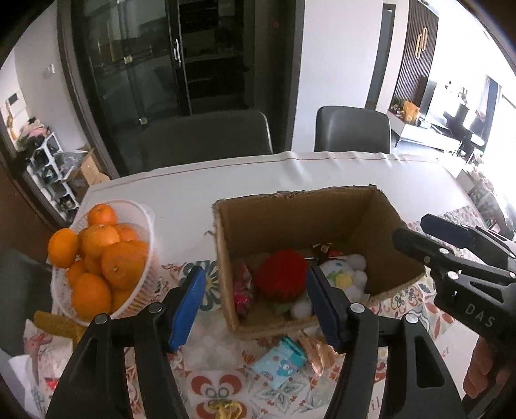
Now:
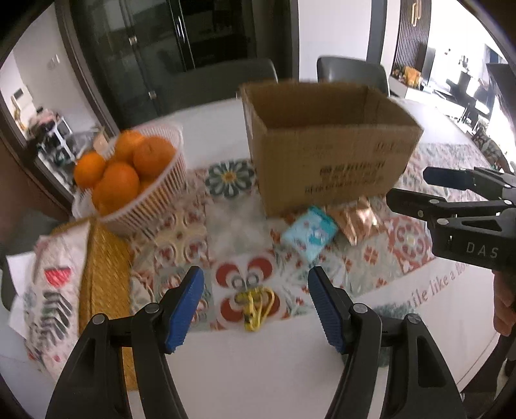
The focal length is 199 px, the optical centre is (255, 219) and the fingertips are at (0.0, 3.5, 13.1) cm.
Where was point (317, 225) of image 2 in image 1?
[287, 358]
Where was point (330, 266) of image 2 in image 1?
[296, 385]
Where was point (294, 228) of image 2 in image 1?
[263, 361]
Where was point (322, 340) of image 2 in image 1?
out of view
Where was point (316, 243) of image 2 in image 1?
[283, 374]
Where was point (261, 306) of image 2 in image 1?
[230, 412]
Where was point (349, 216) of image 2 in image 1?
[320, 349]
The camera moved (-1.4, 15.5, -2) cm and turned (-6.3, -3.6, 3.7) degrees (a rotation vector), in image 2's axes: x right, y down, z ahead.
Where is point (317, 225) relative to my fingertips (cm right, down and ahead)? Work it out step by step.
Same point in image 1: (287, 358)
Lens distortion: too large to triangulate
Depth ≈ 25.8 cm
Right of the camera ≈ 8.3 cm
Down from the camera ≈ 0.8 cm
Offset = (right, down, depth) - fingertips = (8.3, 0.8, 25.8) - (0.0, 3.5, 13.1) = (8.3, -2.7, 12.7) cm
If I closed now, would that point be between the fingertips? no
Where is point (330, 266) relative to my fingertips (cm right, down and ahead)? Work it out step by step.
Same point in image 1: (296, 385)
Lens distortion: too large to triangulate
Depth ≈ 25.7 cm
Right of the camera ≈ 10.4 cm
Down from the camera ≈ 6.5 cm
Offset = (right, down, depth) - fingertips = (10.4, 6.5, 25.7) - (0.0, 3.5, 13.1) = (10.4, 3.0, 12.6) cm
If I closed now, would that point be between the fingertips? no
